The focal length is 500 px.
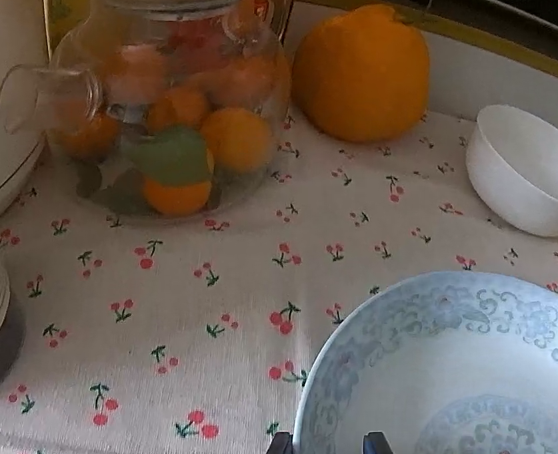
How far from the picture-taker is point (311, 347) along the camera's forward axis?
0.734 feet

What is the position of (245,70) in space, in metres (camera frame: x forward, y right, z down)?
(0.253, -0.019, -0.083)

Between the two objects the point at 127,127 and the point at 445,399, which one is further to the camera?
the point at 127,127

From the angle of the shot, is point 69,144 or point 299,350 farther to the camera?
point 69,144

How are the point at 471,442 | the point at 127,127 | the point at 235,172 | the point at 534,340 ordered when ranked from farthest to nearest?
the point at 235,172 → the point at 127,127 → the point at 534,340 → the point at 471,442

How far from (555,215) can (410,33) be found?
151mm

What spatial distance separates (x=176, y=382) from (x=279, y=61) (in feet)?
0.581

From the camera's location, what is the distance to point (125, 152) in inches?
9.40

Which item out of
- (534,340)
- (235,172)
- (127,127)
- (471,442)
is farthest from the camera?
(235,172)

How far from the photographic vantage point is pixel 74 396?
18.9 cm

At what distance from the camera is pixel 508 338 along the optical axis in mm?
200

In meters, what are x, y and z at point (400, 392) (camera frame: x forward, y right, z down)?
(0.184, 0.048, 0.065)

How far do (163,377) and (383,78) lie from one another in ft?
0.721

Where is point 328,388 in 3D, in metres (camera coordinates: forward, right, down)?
(0.159, 0.016, 0.054)

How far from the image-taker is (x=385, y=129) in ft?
1.071

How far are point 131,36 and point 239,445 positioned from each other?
0.605 feet

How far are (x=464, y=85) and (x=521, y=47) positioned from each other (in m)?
0.064

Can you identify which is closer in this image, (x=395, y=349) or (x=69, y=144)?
(x=395, y=349)

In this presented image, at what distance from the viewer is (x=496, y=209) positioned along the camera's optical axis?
0.313 metres

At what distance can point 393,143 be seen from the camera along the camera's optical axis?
0.357 metres

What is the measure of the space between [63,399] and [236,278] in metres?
0.100

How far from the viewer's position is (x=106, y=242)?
0.244 meters

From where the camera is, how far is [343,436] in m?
0.159
